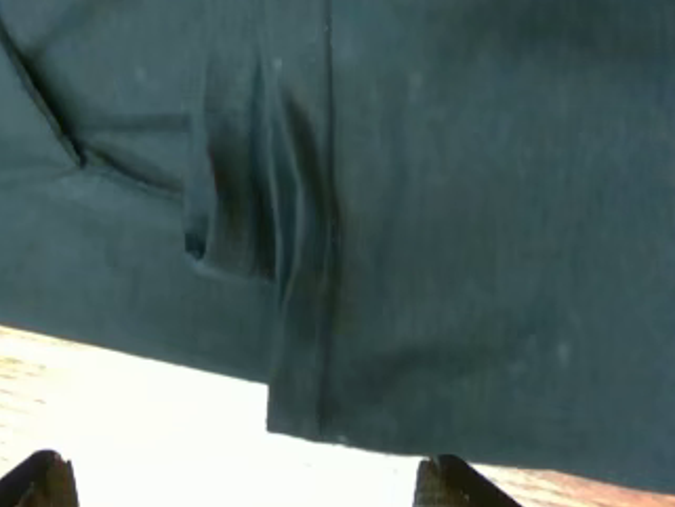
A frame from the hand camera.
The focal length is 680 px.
Q: distance from camera to the spot at (491, 171), in inches?
A: ~8.0 in.
Q: Quick one: depth of the spot at (585, 259), in inches?
A: ~8.0 in.
Q: closer one? the spot at (236, 341) / the spot at (255, 215)
A: The spot at (255, 215).
Q: How far back from the lens is the spot at (459, 348), in inches?
A: ~8.7 in.
